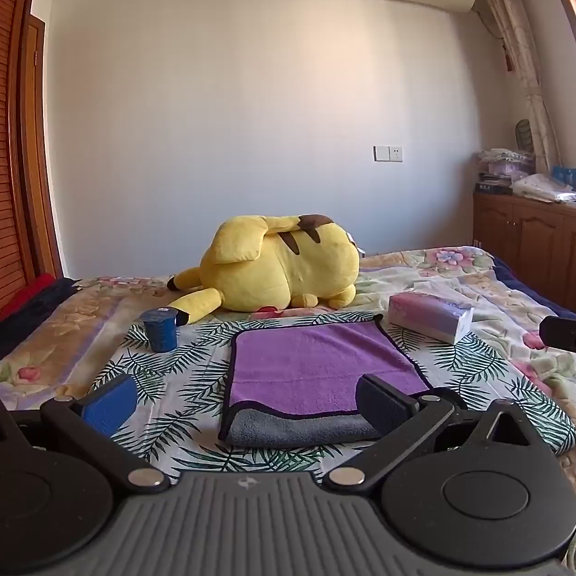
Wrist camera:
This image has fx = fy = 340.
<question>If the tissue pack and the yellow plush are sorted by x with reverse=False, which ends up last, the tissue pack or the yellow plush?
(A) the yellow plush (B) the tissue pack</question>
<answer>B</answer>
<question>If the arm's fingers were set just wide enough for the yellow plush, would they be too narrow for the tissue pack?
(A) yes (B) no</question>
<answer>B</answer>
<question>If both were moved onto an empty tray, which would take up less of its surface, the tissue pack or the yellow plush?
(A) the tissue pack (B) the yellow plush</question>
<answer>A</answer>
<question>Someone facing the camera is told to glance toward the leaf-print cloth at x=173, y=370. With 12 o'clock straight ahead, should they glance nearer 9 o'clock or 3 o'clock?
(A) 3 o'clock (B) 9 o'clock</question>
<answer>A</answer>
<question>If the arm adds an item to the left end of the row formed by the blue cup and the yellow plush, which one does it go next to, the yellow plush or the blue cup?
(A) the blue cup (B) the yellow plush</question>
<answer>A</answer>
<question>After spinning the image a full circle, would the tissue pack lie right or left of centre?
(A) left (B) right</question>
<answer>B</answer>
